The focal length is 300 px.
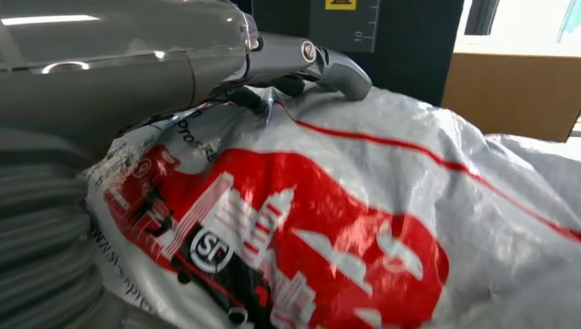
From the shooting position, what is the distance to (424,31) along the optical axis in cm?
20.2

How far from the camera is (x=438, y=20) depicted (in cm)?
19.7

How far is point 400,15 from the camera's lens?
202mm

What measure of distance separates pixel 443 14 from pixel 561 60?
11.8 centimetres

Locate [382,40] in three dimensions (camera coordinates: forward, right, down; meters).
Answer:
(0.212, 0.066, -0.092)

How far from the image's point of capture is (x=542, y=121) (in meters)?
0.25

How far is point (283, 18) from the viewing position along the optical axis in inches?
8.88

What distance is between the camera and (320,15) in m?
0.22

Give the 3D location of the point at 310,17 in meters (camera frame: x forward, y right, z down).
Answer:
(0.219, 0.014, -0.112)

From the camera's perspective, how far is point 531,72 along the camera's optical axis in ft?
0.78

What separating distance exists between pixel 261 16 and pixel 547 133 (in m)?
0.26

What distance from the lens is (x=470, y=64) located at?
0.25 metres

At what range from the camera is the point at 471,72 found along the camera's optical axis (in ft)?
0.82

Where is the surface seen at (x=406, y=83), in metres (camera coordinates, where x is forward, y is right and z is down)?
(0.220, 0.086, -0.062)
